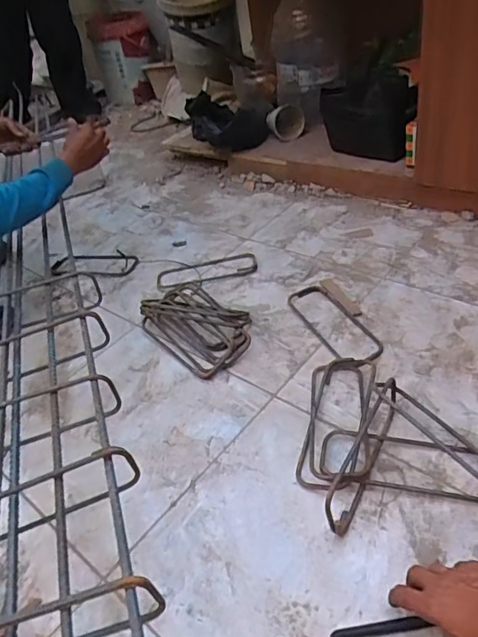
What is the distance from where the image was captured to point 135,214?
1.51 m

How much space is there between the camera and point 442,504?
70.5cm

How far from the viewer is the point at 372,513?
2.351ft

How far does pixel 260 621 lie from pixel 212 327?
0.54 metres

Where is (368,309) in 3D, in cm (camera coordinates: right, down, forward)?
(26.8, -2.0, 104.1)

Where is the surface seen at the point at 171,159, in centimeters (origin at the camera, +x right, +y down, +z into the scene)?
(-22.7, -53.9, 169.7)

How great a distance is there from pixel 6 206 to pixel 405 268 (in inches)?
32.83

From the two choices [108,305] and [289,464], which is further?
[108,305]

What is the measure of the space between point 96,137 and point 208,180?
52.4 centimetres

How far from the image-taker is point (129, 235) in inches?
56.14

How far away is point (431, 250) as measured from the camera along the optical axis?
1.15 metres

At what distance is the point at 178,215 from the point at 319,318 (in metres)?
0.61

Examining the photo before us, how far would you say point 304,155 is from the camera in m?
1.45

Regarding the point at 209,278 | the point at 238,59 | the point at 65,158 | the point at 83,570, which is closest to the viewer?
the point at 83,570

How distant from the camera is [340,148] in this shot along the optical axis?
1356 millimetres

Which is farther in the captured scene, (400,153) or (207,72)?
(207,72)

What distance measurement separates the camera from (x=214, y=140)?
5.007 ft

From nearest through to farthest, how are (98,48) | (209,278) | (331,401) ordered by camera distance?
(331,401) → (209,278) → (98,48)

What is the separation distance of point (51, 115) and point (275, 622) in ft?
6.95

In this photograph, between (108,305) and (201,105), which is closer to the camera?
(108,305)

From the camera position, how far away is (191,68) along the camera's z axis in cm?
183.4

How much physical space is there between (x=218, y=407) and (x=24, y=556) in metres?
0.38

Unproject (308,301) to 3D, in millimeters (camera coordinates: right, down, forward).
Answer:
(150, -36, 1076)
